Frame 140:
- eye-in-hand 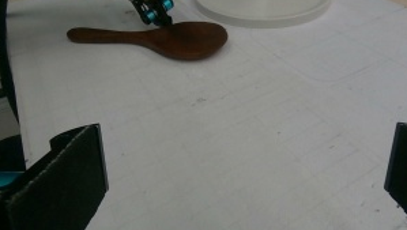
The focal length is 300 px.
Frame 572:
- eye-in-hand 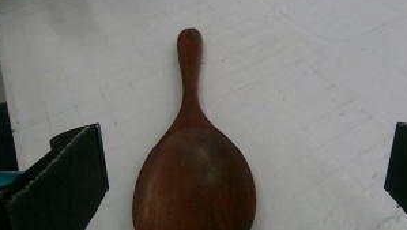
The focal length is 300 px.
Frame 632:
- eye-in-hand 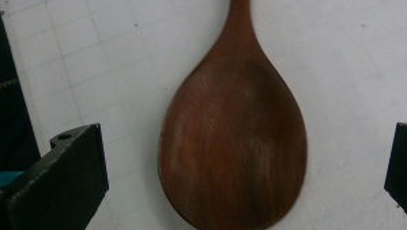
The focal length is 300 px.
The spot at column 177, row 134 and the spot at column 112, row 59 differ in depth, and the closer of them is the spot at column 177, row 134.
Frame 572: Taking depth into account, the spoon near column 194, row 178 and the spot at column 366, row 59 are 18.9 cm apart.
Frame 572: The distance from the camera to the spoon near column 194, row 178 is 18.3 cm.
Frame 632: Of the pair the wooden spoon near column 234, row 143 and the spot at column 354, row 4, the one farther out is the spot at column 354, row 4.
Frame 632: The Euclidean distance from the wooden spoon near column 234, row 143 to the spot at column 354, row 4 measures 11.4 cm.
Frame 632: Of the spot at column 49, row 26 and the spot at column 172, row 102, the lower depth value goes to the spot at column 172, row 102.
